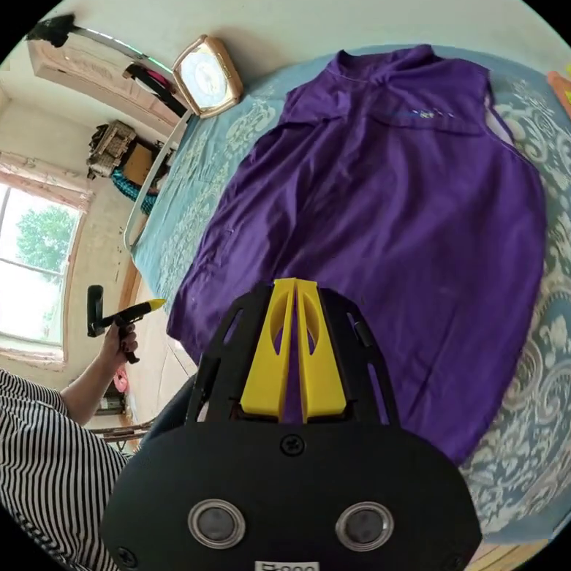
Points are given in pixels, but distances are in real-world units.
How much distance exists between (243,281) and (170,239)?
15.25 inches

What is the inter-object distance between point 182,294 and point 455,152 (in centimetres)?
48.1

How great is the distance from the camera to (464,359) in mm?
131

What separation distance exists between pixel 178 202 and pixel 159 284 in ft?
0.836

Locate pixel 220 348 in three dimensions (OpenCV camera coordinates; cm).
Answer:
(-2.6, 2.5, 7.7)

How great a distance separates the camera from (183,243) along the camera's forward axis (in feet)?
1.536

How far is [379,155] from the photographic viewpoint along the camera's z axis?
0.208 m

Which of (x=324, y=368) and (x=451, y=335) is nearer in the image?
(x=324, y=368)

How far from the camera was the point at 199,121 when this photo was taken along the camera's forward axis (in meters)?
0.649

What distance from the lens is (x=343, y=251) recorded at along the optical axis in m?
0.212

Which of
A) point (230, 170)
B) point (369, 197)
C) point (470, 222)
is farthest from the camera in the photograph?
point (230, 170)

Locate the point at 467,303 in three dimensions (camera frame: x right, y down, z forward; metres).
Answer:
(0.160, 0.015, 0.138)

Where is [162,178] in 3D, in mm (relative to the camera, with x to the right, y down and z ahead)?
(-1010, -868, 1384)

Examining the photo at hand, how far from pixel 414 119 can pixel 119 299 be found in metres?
2.965

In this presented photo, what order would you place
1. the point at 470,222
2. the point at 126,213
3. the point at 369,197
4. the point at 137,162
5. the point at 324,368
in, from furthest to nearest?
the point at 126,213 → the point at 137,162 → the point at 369,197 → the point at 470,222 → the point at 324,368

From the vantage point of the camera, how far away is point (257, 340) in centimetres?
8.1

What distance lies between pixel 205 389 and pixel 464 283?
0.678ft

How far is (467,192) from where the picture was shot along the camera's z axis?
5.60 inches

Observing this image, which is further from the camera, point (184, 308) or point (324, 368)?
point (184, 308)

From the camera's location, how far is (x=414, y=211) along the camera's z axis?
0.576 ft

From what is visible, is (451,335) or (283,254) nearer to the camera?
(451,335)

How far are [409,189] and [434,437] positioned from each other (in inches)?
9.81

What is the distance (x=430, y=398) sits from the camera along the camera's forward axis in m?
0.140
